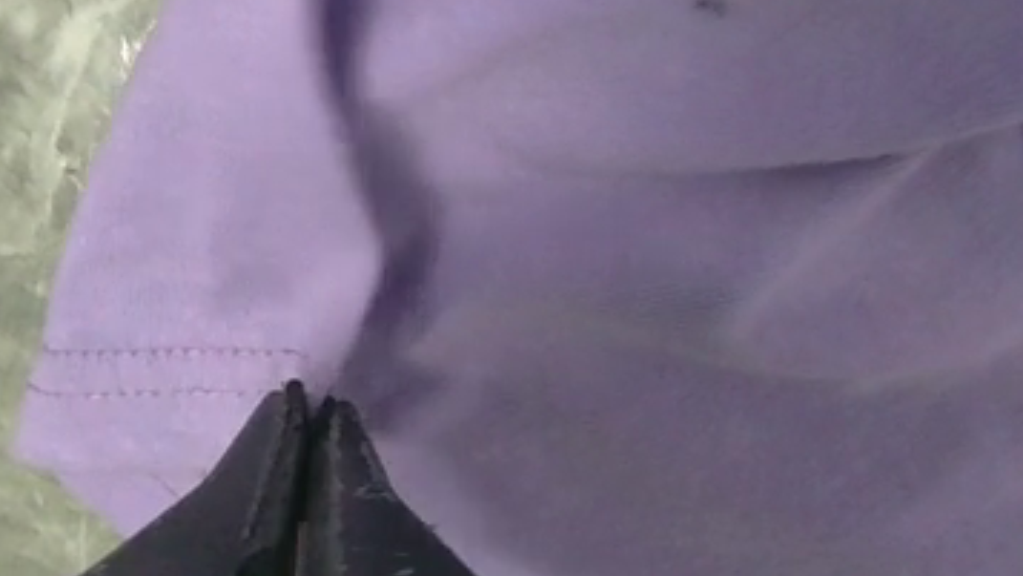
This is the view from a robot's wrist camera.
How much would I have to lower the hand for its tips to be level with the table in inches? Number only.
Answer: 0.7
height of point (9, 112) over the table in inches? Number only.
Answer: 0.0
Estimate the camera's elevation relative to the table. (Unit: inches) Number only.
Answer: 5.7
